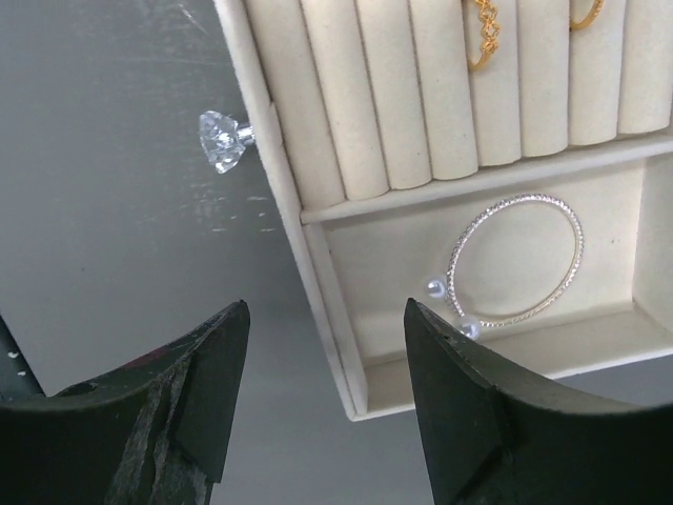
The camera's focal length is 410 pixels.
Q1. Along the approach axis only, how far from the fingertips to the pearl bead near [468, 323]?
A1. Estimated 1.1 cm.

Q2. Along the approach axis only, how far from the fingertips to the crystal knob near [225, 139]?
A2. Estimated 4.1 cm.

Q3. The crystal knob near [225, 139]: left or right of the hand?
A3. Hmm, left.

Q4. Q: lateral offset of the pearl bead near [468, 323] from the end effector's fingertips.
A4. I'd say 6.0 cm right.

